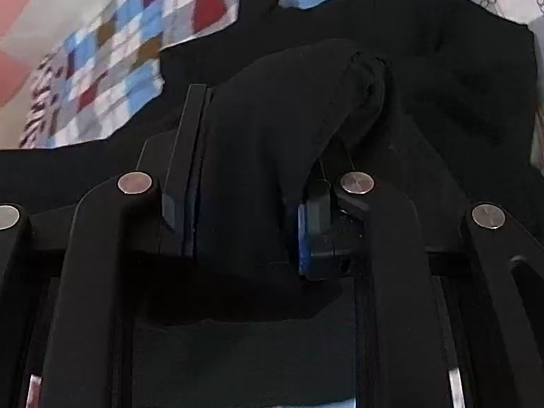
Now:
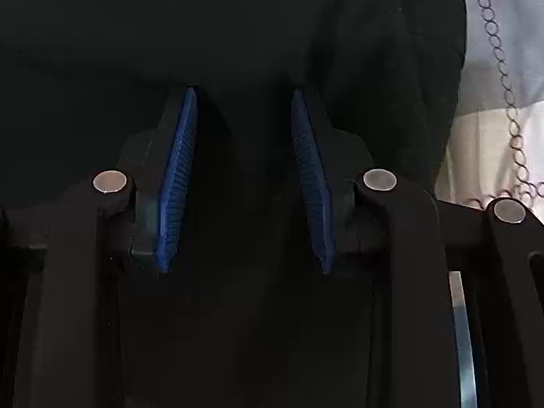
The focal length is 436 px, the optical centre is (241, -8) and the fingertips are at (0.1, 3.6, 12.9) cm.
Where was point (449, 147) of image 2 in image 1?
[541, 123]
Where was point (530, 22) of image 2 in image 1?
out of view
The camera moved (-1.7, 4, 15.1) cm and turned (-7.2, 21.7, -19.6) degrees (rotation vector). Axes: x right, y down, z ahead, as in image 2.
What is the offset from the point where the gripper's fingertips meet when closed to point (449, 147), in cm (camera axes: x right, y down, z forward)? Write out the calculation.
Match in image 1: (541, 123)
Lens distortion: too large to triangulate
Depth: about 16.6 cm
Right of the camera: about 9.1 cm
Down from the camera: about 6.8 cm
From the fingertips = (right, down, depth) - fingertips = (9.1, 6.8, 16.6) - (0.1, 3.6, 12.9) = (9.0, 3.2, 3.7) cm
Between the fingers? no
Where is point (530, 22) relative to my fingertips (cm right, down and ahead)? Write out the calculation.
Match in image 1: out of view, so can't triangulate
Depth: about 18.7 cm
Right of the camera: about 14.8 cm
Down from the camera: about 1.6 cm
From the fingertips = (right, down, depth) - fingertips = (14.8, 1.6, 18.7) - (0.1, 3.6, 12.9) = (14.7, -2.0, 5.8) cm
Between the fingers? no
